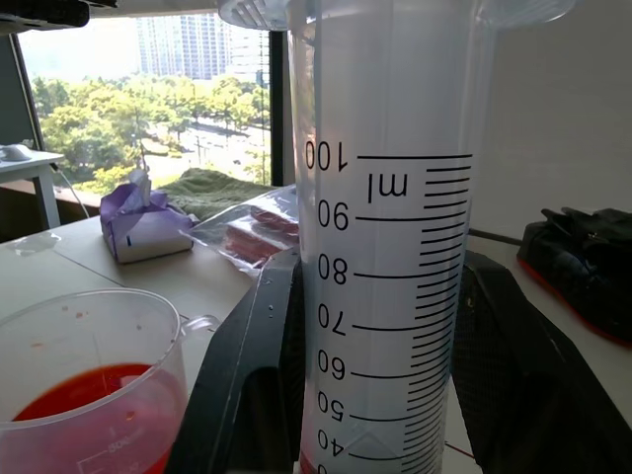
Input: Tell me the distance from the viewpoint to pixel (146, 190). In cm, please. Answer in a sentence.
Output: Measured from the camera, pixel (146, 190) is 50.8 cm away.
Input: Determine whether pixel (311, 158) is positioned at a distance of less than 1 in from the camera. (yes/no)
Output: no
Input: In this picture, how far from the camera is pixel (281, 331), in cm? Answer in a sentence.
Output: From the viewpoint of this photo, pixel (281, 331) is 6.3 cm away.
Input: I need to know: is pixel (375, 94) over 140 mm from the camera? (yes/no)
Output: no
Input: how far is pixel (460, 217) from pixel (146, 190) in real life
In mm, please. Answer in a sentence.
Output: In the real scene, pixel (146, 190) and pixel (460, 217) are separated by 506 mm, point to point.
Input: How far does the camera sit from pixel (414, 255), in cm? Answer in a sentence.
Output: Looking through the camera, pixel (414, 255) is about 6.6 cm away.
